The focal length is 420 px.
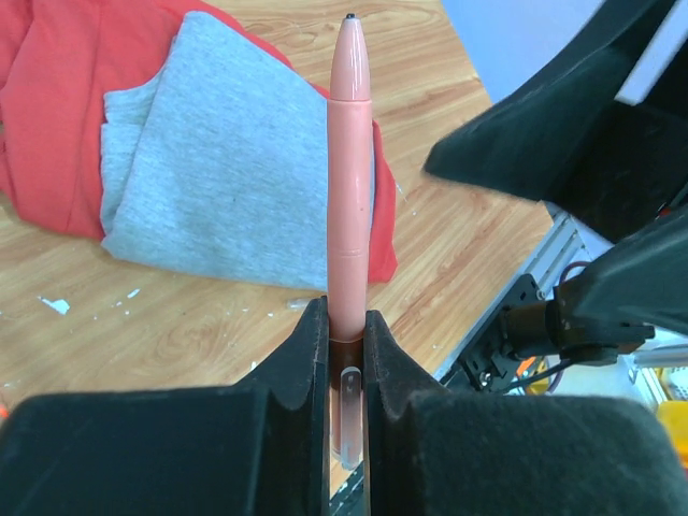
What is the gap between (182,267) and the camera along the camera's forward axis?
0.930ft

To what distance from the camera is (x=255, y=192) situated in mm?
308

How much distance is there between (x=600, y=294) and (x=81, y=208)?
0.902 ft

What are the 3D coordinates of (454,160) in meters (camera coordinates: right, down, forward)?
(0.036, -0.035, 0.147)

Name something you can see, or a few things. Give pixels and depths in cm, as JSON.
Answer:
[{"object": "salmon-pink pen", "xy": [349, 161], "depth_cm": 9.9}]

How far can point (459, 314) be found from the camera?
0.473 meters

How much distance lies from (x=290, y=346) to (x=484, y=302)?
440mm

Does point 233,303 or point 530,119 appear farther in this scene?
point 233,303

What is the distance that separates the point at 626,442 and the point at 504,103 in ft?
0.451

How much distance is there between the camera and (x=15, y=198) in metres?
0.237

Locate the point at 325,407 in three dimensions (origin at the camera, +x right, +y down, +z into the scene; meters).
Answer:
(-0.006, 0.033, 0.096)

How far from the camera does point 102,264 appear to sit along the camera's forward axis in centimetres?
26.9

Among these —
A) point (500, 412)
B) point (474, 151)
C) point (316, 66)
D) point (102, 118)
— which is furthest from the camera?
point (316, 66)

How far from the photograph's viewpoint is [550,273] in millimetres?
628

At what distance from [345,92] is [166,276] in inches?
9.50

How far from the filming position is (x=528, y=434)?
3.2cm

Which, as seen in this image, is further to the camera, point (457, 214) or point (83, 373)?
point (457, 214)

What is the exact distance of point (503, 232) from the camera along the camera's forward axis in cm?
57.2
